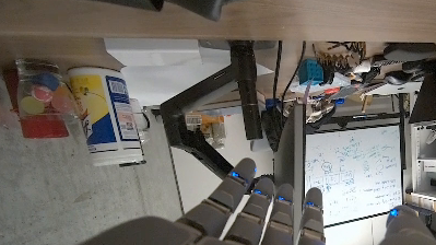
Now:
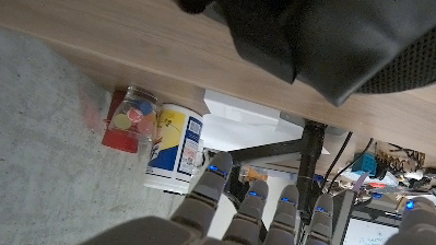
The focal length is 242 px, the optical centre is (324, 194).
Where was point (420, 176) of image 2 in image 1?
[368, 68]
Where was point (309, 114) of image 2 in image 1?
[228, 33]
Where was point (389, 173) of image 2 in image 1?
[338, 74]
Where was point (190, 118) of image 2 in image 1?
[107, 78]
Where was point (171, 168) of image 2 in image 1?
[113, 140]
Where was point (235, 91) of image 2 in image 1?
[135, 30]
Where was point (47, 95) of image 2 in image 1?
out of view
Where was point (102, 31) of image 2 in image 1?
out of view
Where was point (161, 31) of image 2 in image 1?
out of view
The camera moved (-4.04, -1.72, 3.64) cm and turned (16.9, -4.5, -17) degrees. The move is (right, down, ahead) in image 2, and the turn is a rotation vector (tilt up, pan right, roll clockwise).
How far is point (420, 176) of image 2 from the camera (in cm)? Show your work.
Same point in image 1: (368, 68)
Lens distortion: small, but non-square pixels can throw off triangulation
Depth by eye ≈ 78.2 cm
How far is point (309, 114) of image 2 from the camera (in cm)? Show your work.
Same point in image 1: (228, 33)
Lens distortion: small, but non-square pixels can throw off triangulation
Depth by eye ≈ 43.6 cm
